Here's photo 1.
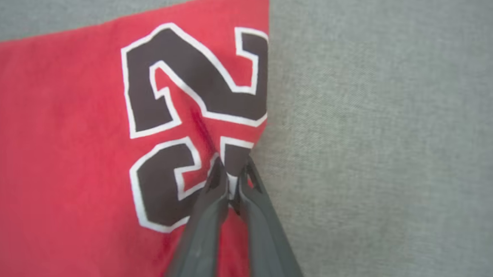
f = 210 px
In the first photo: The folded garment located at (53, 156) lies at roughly 118 millimetres from the camera.
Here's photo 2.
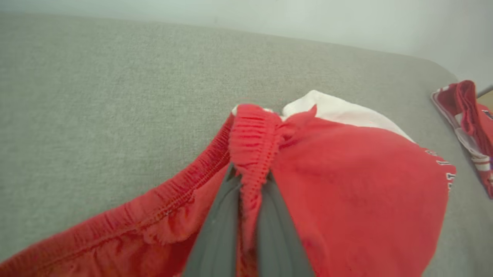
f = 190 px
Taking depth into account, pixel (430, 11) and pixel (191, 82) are 664 millimetres apart.
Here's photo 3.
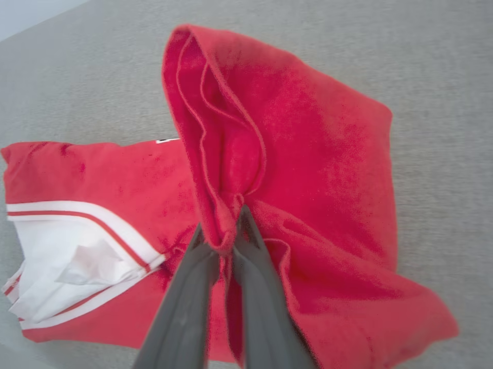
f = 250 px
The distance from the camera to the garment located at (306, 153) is 138 millimetres.
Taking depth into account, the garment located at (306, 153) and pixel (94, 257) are 158 millimetres apart.
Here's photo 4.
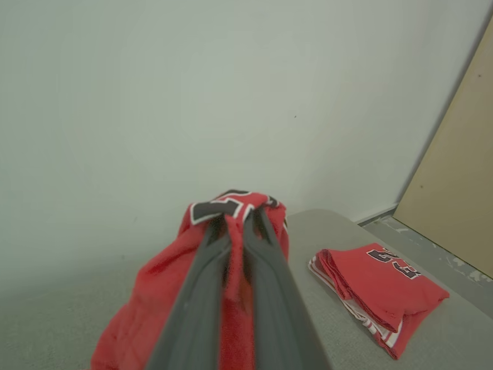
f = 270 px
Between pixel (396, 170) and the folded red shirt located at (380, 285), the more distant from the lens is pixel (396, 170).
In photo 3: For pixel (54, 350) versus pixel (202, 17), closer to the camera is pixel (54, 350).
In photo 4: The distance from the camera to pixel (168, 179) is 542 millimetres.
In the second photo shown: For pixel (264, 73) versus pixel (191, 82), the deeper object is pixel (264, 73).
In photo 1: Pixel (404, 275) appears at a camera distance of 105 millimetres.
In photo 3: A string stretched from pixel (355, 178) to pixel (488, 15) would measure 152 millimetres.
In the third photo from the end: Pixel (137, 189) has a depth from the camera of 134 millimetres.
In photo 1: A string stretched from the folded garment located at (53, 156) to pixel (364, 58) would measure 194 millimetres.
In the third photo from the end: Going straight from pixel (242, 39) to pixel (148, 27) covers 123 millimetres.
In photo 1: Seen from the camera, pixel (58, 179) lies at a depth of 116 millimetres.
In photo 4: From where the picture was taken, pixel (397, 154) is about 1134 millimetres away.
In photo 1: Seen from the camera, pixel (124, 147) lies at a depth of 119 millimetres.
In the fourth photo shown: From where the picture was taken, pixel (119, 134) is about 449 millimetres away.
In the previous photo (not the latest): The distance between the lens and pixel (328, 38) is 196 millimetres.
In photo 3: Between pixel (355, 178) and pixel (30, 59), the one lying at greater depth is pixel (30, 59).
